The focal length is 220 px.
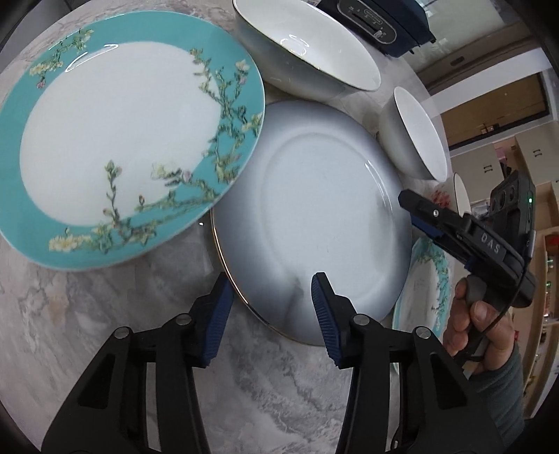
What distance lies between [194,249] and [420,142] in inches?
11.40

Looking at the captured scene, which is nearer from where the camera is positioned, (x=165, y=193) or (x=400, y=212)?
(x=165, y=193)

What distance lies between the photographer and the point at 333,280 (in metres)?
0.16

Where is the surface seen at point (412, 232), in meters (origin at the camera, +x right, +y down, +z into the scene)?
(0.166, 0.009, 0.220)

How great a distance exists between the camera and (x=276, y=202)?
0.479 ft

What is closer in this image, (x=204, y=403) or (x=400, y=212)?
(x=204, y=403)

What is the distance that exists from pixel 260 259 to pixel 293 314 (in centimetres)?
4.3

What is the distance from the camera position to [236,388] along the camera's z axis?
0.12 metres

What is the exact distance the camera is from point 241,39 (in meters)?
0.12

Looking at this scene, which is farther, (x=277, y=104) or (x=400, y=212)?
(x=400, y=212)

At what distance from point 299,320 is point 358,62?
0.25 meters

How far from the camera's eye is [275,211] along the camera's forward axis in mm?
144

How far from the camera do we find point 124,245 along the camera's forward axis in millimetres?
84

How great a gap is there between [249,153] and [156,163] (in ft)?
0.20

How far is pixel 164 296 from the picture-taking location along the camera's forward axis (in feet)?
0.37

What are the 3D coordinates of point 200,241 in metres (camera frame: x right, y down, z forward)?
(-0.045, 0.011, 0.127)

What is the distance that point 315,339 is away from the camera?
14.1 cm
